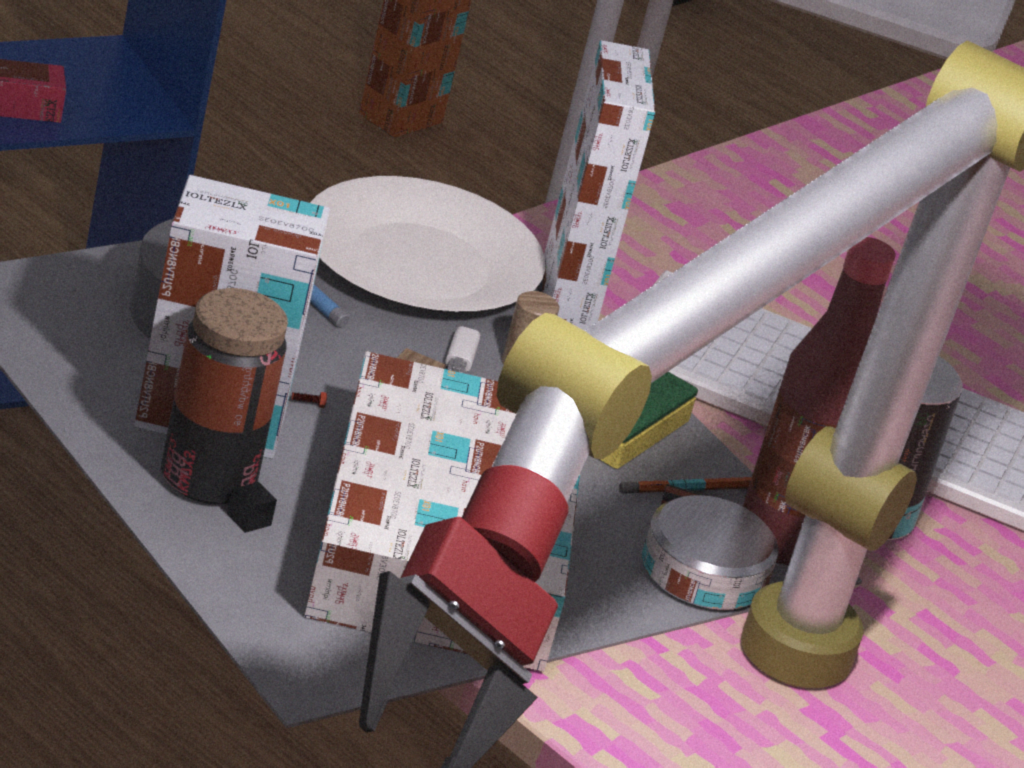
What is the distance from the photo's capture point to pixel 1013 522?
2.305 metres

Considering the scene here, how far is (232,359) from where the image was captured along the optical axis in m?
2.066

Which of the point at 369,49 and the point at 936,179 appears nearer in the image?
the point at 936,179

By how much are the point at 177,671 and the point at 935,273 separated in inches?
51.54

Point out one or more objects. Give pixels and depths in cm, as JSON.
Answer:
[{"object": "can", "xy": [709, 552], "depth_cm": 214.4}, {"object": "jar", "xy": [224, 394], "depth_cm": 207.7}]

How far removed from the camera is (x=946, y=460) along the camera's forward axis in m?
2.329

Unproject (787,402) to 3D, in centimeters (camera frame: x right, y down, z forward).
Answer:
(17.8, 1.2, 215.9)

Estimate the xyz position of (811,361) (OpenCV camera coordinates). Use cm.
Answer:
(19.2, -1.4, 214.0)

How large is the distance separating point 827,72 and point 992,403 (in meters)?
2.056

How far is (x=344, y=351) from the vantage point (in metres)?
2.310

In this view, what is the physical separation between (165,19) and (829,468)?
57.26 inches

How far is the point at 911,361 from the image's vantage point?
1.997 m

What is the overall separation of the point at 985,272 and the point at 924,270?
0.646 m

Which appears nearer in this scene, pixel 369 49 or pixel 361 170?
pixel 361 170

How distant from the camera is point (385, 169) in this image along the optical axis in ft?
12.972

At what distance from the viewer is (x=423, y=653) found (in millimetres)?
2051

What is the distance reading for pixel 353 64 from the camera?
4.152m

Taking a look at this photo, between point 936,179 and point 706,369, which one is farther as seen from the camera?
point 706,369
